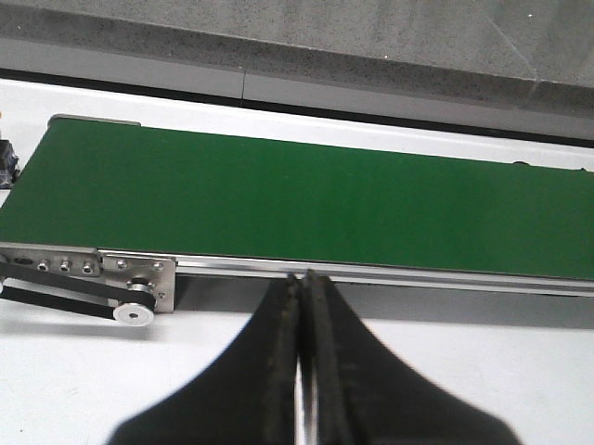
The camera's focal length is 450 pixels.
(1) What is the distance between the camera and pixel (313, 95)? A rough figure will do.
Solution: Approx. 60 centimeters
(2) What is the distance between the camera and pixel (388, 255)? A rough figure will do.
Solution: Approx. 36 centimeters
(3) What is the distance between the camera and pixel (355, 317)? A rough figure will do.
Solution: Approx. 9 centimeters
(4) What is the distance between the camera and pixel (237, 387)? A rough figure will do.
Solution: Approx. 7 centimeters
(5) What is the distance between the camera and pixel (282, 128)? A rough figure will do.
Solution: Approx. 58 centimeters
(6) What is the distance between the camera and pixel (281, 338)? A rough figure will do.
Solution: Approx. 8 centimeters
